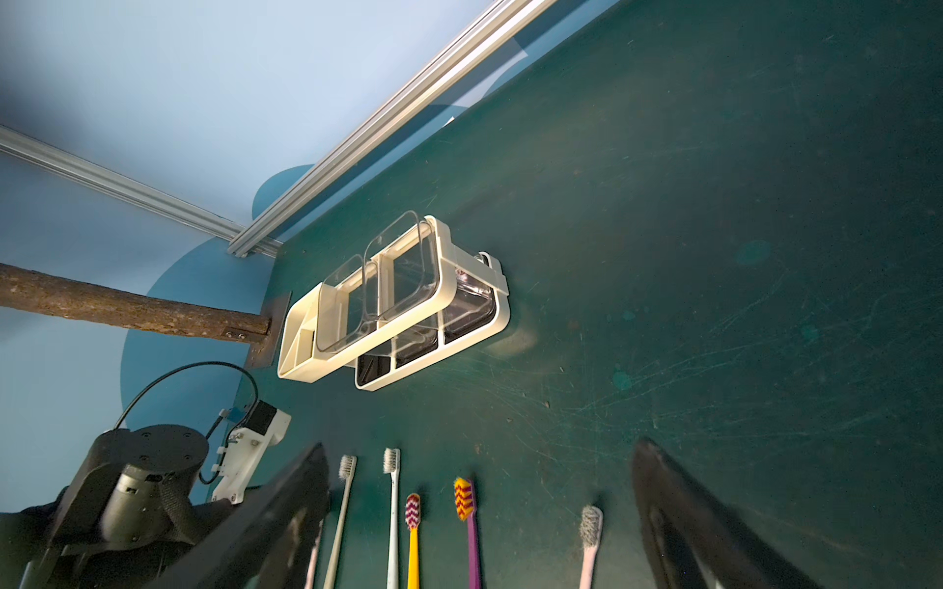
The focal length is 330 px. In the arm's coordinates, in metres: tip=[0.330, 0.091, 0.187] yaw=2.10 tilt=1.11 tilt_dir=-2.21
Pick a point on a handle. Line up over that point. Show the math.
Handle: at (414, 532)
Spot straight below the gripper: (642, 470)
Offset right in the image ≈ -0.209 m
Offset up in the image ≈ -0.048 m
Image right, in the arm's axes = (cos(yaw), sin(yaw)) = (cos(2.10), sin(2.10)) = (-0.505, 0.863)
Image up, in the arm's axes = (-sin(yaw), cos(yaw)) = (-0.863, -0.505)
Move = offset right × image right + offset up × image up = -0.209 × (-0.505, 0.863) + (-0.048) × (-0.863, -0.505) = (0.147, -0.156) m
New position = tip + move = (0.330, 0.091) + (0.147, -0.156) = (0.477, -0.065) m
Length of the move = √(0.147² + (-0.156)²) = 0.214 m
Lined up before the move (within 0.02 m)? 0.214 ≥ 0.02, so no
